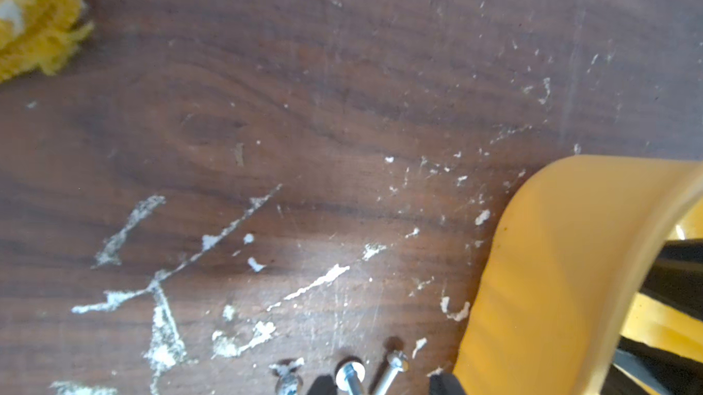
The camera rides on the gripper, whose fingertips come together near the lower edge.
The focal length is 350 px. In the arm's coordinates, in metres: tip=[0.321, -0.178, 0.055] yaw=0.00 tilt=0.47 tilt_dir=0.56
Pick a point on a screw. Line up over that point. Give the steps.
Screw: pixel (349, 375)
Going straight down, the gripper lands at: (336, 312)
Error right in the image ≈ 0.004 m
Error up in the image ≈ -0.025 m
Image right, in the arm's axes = (cos(yaw), sin(yaw)) = (cos(0.00), sin(0.00)) = (1.000, 0.000)
Image up, in the arm's axes = (-sin(yaw), cos(yaw)) = (0.000, 1.000)
Move = error right × image right + error up × image up = 0.004 × (1.000, 0.000) + (-0.025) × (0.000, 1.000) = (0.004, -0.025) m
Target = tip + move = (0.321, -0.178) + (0.004, -0.025) = (0.325, -0.203) m
Distance to move = √(0.004² + (-0.025)²) = 0.025 m
Lined up already (within 0.02 m)? 0.025 ≥ 0.02, so no
